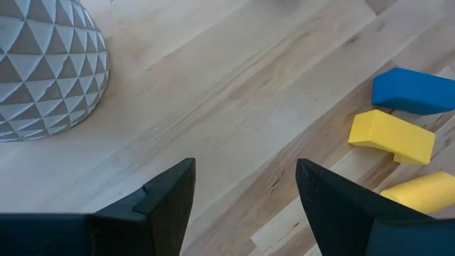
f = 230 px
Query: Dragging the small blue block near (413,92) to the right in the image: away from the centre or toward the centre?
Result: Away from the centre
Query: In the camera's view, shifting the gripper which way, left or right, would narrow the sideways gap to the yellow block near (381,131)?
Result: Right
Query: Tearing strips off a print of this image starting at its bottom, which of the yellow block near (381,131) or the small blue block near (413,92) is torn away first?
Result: The yellow block
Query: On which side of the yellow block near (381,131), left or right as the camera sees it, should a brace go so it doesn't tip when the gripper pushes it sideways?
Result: Right
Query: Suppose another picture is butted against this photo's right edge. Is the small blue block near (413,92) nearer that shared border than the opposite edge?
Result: Yes
